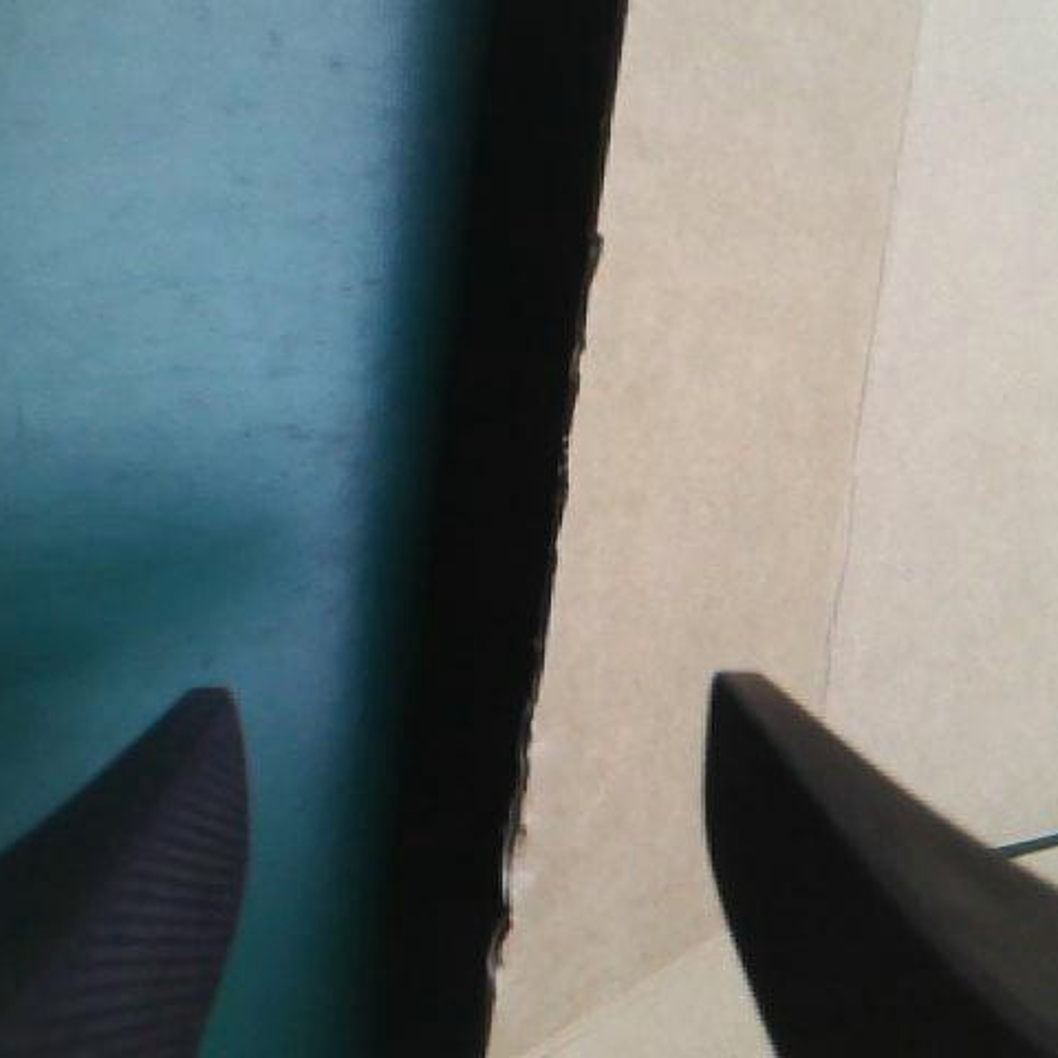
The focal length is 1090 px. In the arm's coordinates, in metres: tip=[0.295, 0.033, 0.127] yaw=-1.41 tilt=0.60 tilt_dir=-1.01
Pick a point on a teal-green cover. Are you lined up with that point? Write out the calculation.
Teal-green cover: at (109, 254)
Going straight down, the gripper lands at: (303, 654)
Offset right in the image ≈ -0.025 m
Offset up in the image ≈ 0.057 m
Image right, in the arm's axes = (cos(yaw), sin(yaw)) = (cos(-1.41), sin(-1.41)) = (0.160, -0.987)
Image up, in the arm's axes = (-sin(yaw), cos(yaw)) = (0.987, 0.160)
Move = offset right * image right + offset up * image up = -0.025 * (0.160, -0.987) + 0.057 * (0.987, 0.160) = (0.052, 0.034) m
New position = tip + move = (0.295, 0.033) + (0.052, 0.034) = (0.347, 0.067) m
Distance to move = sqrt(0.052^2 + 0.034^2) = 0.062 m
Lined up (within 0.02 m)? 0.062 >= 0.02, so no
